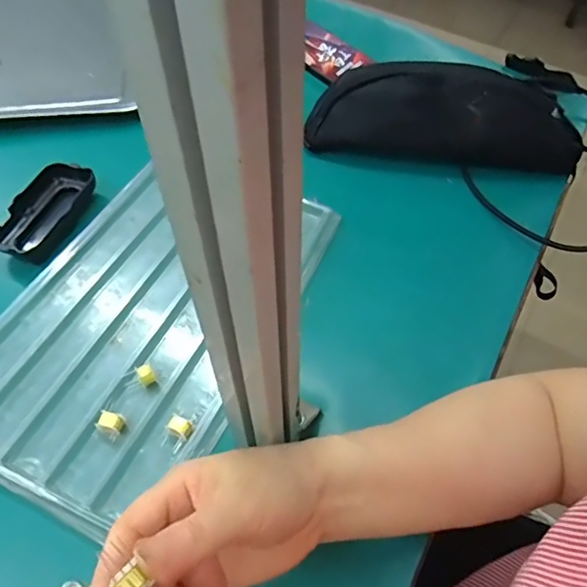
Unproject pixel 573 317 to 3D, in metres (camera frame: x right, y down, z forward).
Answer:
(0.722, 0.059, 1.278)

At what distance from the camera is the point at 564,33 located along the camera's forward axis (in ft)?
6.992

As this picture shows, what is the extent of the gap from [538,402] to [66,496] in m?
0.318

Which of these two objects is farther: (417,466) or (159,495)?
(417,466)

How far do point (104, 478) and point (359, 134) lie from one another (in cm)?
38.4

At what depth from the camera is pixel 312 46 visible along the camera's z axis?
0.646m

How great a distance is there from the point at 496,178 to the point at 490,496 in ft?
1.122

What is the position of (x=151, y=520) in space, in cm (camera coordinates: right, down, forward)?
(-6.4, 10.3, 24.5)

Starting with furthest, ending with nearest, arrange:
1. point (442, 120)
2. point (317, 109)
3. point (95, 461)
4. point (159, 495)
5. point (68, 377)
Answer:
1. point (317, 109)
2. point (442, 120)
3. point (68, 377)
4. point (95, 461)
5. point (159, 495)

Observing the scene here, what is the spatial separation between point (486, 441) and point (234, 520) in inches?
6.29

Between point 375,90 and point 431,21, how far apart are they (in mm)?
2200

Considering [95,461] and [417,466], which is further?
[95,461]

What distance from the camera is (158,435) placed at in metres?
0.382

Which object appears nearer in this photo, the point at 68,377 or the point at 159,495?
the point at 159,495

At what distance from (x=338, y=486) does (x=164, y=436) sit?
0.510 feet

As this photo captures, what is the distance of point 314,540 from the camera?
0.275 metres

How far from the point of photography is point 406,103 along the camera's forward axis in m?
0.495

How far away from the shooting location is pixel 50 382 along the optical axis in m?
0.414

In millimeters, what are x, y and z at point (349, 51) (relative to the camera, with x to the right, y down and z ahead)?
(73, -312, 635)

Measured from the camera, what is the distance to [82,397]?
403mm

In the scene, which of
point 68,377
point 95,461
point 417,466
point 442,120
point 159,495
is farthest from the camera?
point 442,120

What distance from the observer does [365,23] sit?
2.418ft

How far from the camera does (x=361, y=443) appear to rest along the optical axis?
0.966ft
